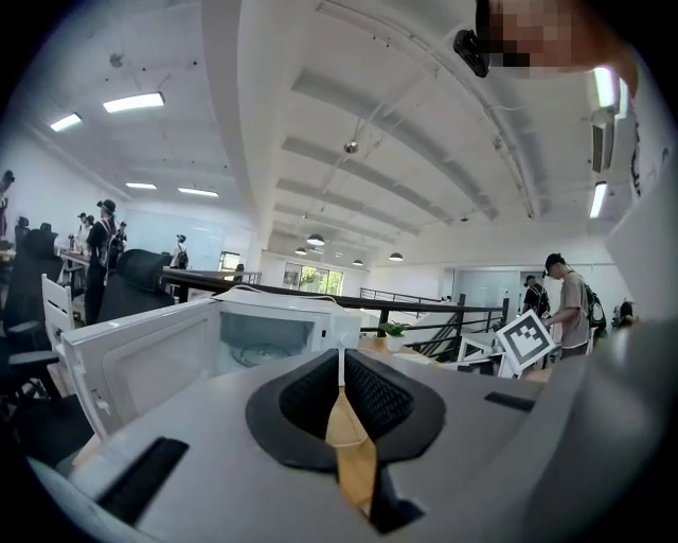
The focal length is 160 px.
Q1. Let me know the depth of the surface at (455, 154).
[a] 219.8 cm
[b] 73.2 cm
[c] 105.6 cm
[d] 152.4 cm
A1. [a]

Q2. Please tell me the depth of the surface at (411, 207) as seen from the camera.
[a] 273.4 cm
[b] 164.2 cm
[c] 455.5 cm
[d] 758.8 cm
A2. [c]

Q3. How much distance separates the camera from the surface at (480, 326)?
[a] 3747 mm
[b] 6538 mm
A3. [a]

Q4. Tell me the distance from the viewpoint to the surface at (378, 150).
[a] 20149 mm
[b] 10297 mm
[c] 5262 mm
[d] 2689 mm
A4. [d]

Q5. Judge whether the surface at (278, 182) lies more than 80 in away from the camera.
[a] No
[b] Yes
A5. [b]

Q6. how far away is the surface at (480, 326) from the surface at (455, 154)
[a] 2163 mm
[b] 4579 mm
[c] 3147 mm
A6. [b]

